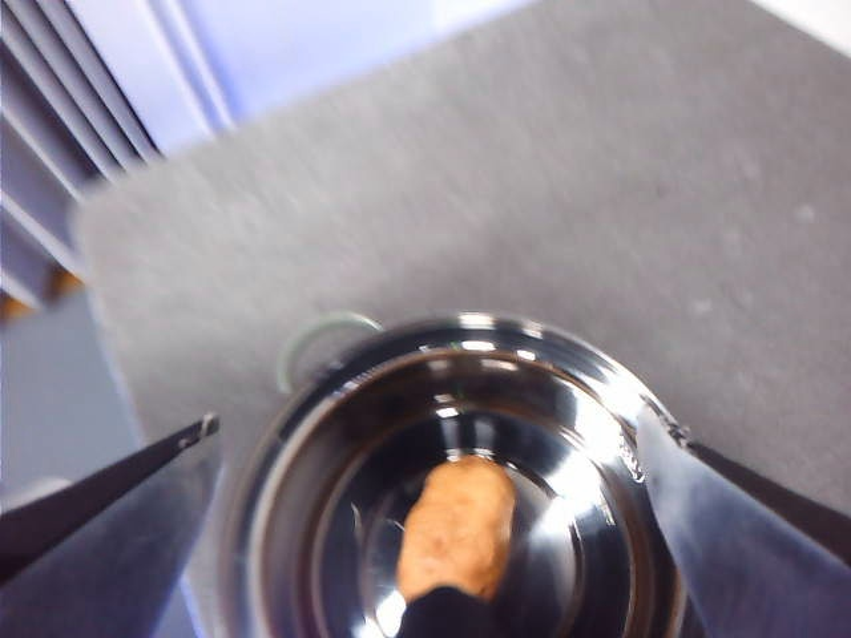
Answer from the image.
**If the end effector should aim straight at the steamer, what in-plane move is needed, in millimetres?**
left by 48 mm, down by 131 mm

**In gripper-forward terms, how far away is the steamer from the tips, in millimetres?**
201 mm

